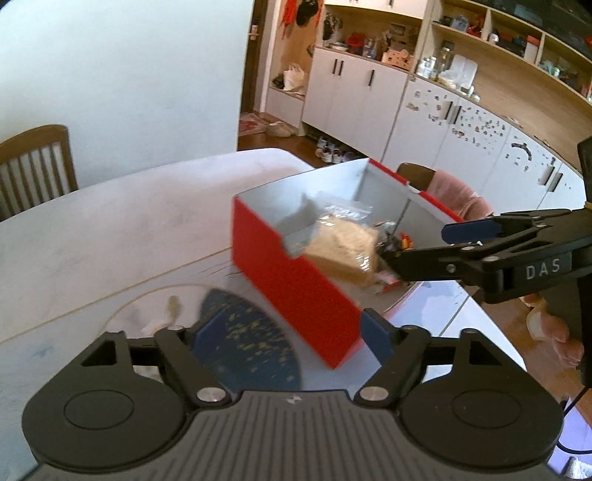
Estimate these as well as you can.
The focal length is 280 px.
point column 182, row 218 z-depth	42.2 centimeters
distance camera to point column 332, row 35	199.8 centimeters
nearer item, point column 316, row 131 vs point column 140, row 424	Point column 140, row 424
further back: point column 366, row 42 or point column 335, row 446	Point column 366, row 42
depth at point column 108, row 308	28.2 centimeters
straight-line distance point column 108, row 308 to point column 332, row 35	271.6 centimeters
